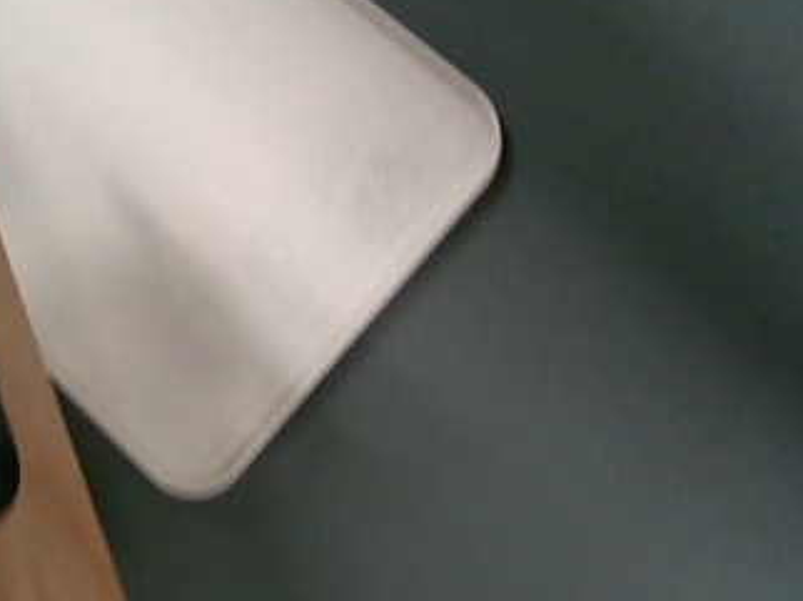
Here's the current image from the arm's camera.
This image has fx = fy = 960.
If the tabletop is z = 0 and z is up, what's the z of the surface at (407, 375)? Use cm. about 0 centimeters
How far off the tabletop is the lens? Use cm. about 50 centimeters
